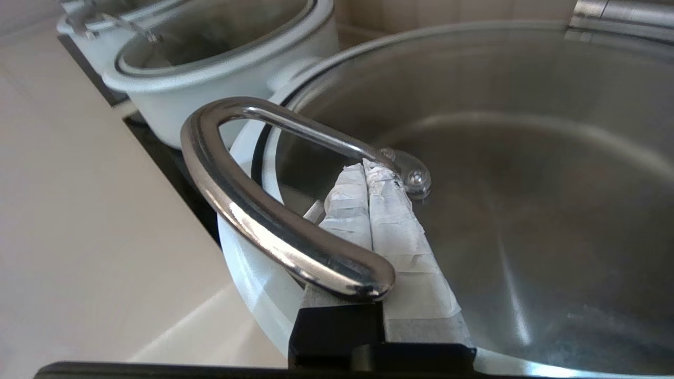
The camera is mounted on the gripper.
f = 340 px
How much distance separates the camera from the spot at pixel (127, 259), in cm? around 34.6 centimetres
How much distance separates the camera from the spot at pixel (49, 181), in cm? around 48.9 centimetres
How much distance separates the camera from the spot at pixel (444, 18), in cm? around 47.6 centimetres
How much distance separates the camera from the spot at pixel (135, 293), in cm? around 31.1 centimetres
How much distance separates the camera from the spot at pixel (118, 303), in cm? around 30.6 centimetres
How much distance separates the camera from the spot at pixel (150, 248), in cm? around 35.0 centimetres
